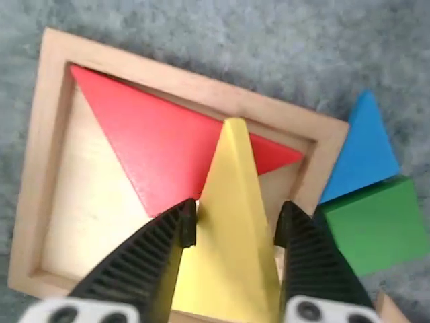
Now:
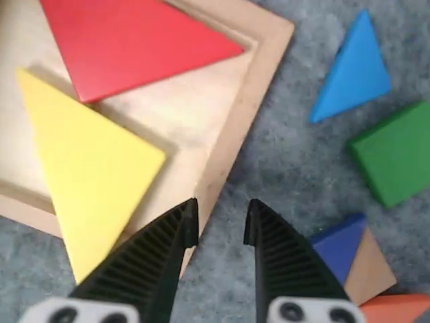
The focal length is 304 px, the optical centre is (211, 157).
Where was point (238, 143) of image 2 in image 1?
hidden
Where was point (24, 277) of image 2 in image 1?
out of view
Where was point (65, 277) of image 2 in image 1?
out of view
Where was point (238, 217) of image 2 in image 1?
hidden
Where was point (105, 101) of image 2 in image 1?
hidden
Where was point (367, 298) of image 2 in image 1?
out of view
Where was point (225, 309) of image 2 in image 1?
out of view
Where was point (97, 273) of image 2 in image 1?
on the gripper
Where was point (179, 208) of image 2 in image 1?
on the gripper
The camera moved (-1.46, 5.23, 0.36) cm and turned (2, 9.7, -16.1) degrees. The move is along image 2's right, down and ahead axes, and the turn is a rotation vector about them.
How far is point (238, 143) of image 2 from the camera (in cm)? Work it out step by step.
Same point in image 1: hidden, so can't triangulate
Estimated depth ≈ 12.9 cm
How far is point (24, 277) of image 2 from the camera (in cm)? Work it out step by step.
Same point in image 1: out of view, so can't triangulate
Estimated depth ≈ 14.9 cm
